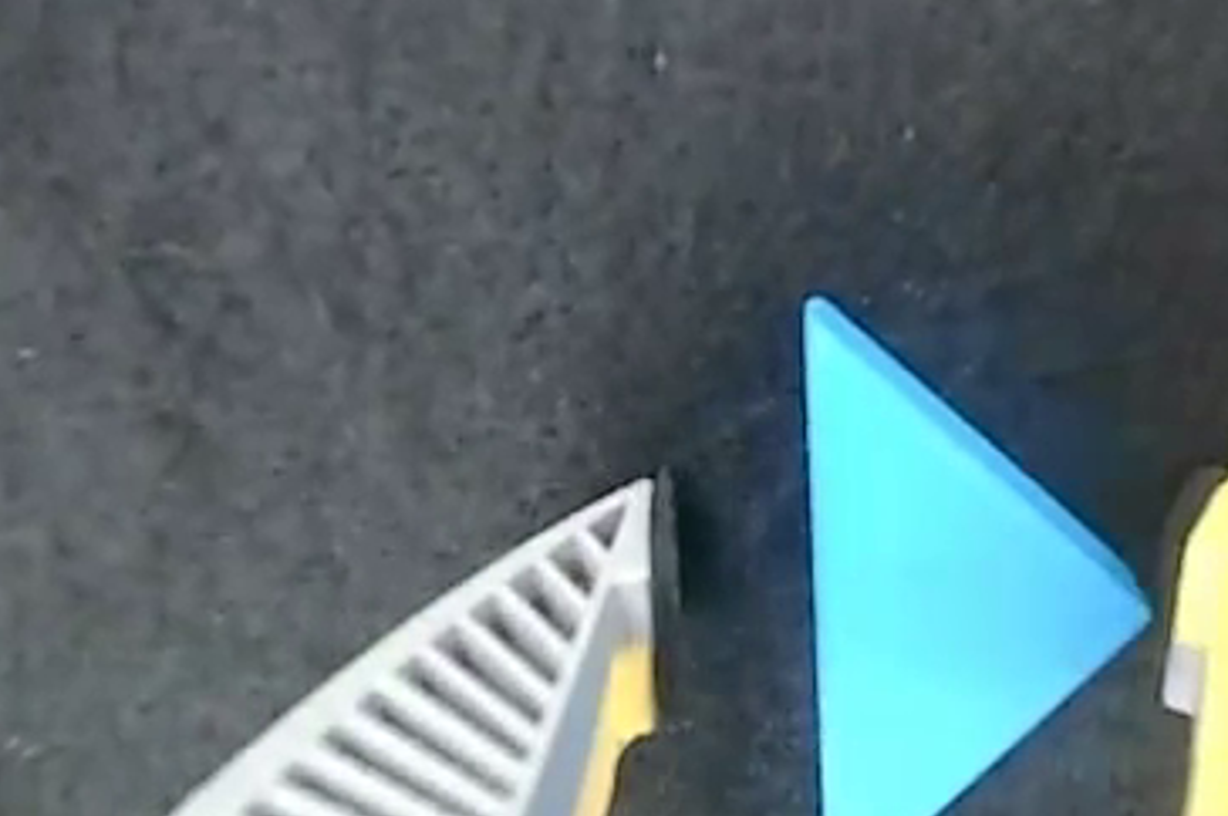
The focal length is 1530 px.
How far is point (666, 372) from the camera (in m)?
0.113
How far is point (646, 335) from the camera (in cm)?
11.2
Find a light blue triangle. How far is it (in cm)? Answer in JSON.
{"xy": [942, 638], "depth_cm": 11.7}
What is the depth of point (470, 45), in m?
0.104
